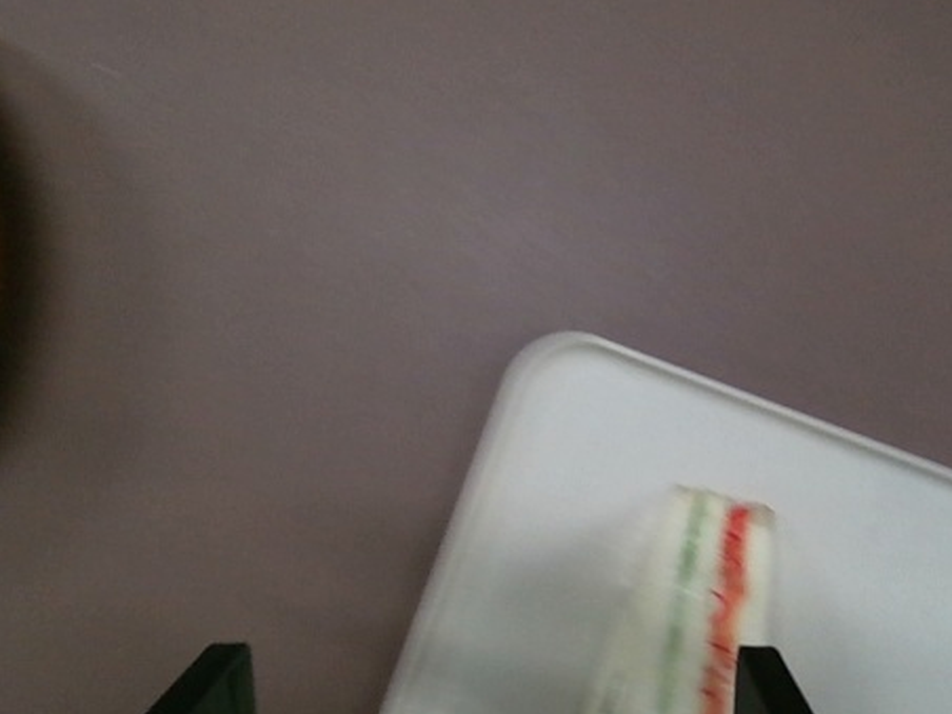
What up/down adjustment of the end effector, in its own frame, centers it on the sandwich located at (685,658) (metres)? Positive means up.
-0.094
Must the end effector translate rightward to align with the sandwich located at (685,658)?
Yes
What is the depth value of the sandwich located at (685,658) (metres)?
0.356
